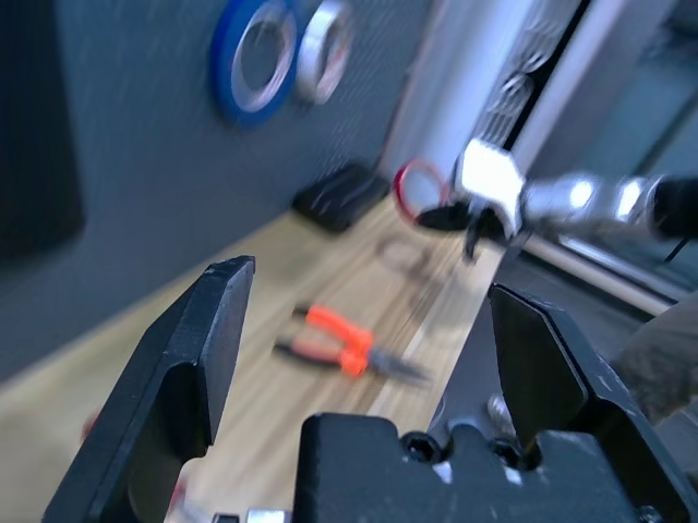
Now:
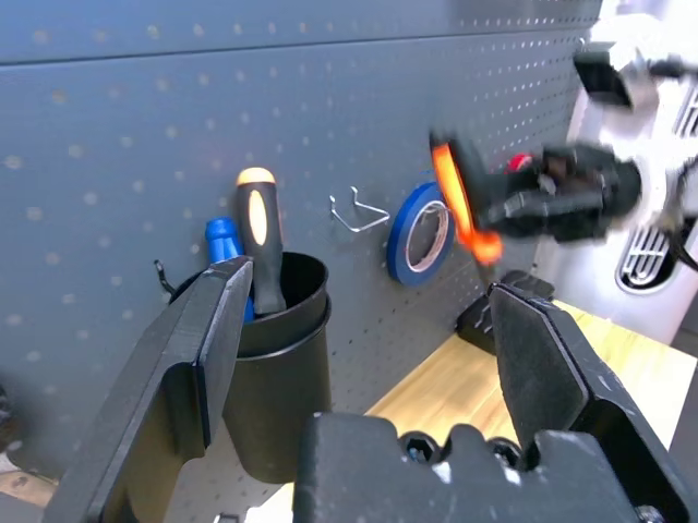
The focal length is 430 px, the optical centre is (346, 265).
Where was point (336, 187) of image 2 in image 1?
out of view
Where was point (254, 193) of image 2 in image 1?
out of view
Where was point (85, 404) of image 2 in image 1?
out of view
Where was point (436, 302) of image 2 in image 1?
[270, 165]
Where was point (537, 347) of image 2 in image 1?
on the gripper
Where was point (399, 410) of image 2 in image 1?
hidden
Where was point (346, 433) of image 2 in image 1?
on the gripper
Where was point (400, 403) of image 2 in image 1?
hidden
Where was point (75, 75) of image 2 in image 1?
out of view
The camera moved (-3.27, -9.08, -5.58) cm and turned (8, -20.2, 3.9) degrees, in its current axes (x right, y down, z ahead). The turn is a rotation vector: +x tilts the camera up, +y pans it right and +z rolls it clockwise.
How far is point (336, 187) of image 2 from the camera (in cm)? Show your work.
In image 1: out of view, so can't triangulate
Depth ≈ 35.3 cm
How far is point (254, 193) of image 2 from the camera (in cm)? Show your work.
In image 1: out of view, so can't triangulate
Depth ≈ 24.6 cm
